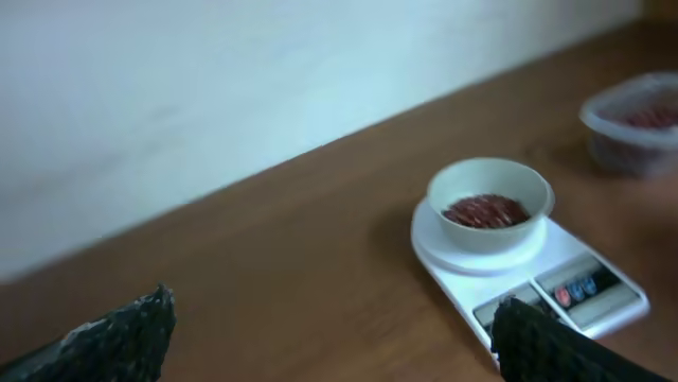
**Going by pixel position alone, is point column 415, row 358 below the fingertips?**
Yep.

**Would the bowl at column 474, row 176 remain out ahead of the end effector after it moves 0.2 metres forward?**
Yep

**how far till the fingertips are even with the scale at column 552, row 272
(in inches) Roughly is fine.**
8 inches in the pointing direction.

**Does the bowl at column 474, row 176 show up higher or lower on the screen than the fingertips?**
The bowl at column 474, row 176 is higher in the picture.

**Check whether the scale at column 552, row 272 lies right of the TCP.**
Yep

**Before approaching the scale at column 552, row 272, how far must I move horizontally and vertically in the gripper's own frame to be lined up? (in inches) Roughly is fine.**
The gripper should go 8 inches right and 6 inches down.

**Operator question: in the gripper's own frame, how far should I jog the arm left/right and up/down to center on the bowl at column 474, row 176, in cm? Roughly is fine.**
The in-plane displacement from the gripper axis to the bowl at column 474, row 176 amounts to 16 centimetres right and 9 centimetres down.

